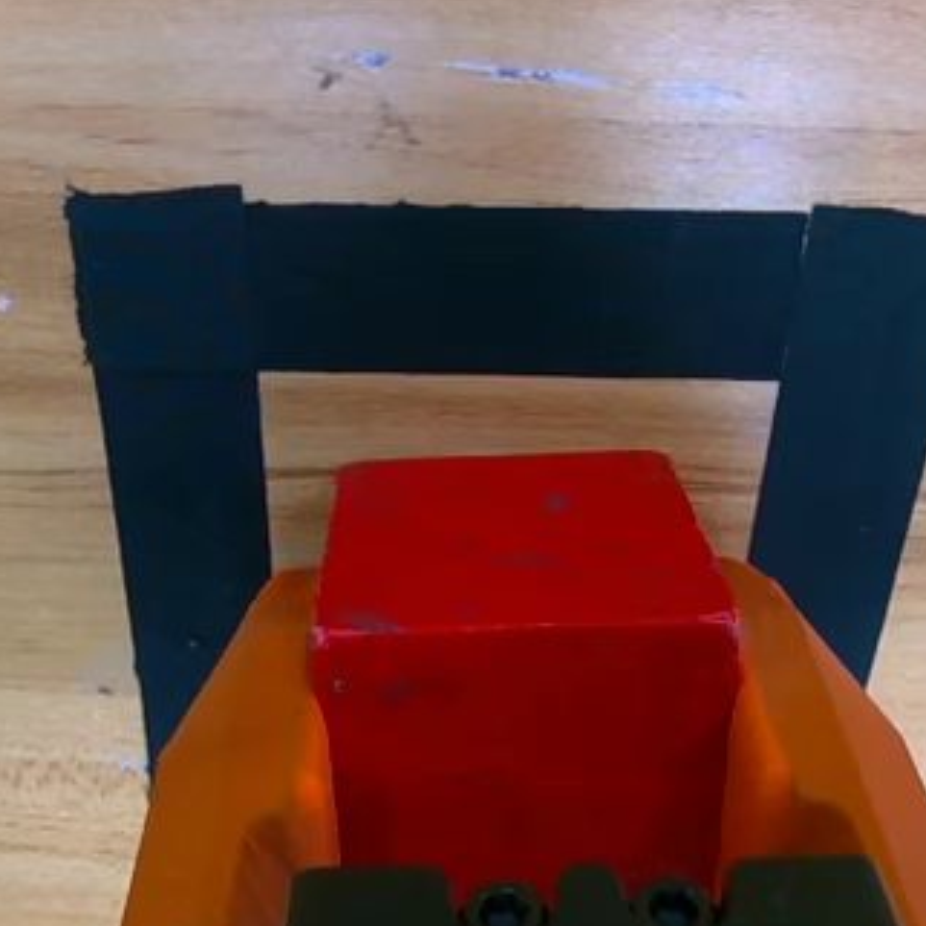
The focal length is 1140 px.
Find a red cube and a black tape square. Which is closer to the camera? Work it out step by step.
Red cube: pixel (523, 630), depth ≈ 10.7 cm
Black tape square: pixel (520, 289), depth ≈ 13.1 cm
Comparison: 10.7 < 13.1
Closer to the camera: red cube
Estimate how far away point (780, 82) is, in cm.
11.9
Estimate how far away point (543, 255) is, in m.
0.128
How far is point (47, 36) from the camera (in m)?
0.118
